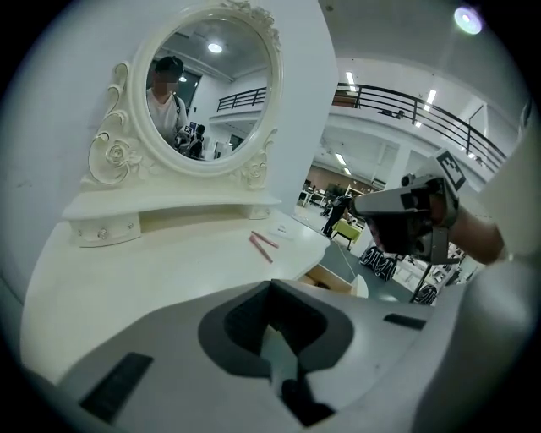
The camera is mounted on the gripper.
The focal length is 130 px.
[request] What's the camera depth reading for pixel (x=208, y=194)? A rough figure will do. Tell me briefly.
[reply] The camera is 0.41 m from pixel (x=208, y=194).
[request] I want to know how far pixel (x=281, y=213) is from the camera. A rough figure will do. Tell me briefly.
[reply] Pixel (x=281, y=213) sits about 0.74 m away.
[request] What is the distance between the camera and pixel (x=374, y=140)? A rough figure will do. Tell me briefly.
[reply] Around 2.09 m.
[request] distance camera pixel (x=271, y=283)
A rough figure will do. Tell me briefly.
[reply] It's roughly 0.10 m from the lens.
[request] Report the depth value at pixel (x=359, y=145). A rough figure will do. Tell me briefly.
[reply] Roughly 2.84 m.
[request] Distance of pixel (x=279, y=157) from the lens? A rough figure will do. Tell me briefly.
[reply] Depth: 0.67 m.
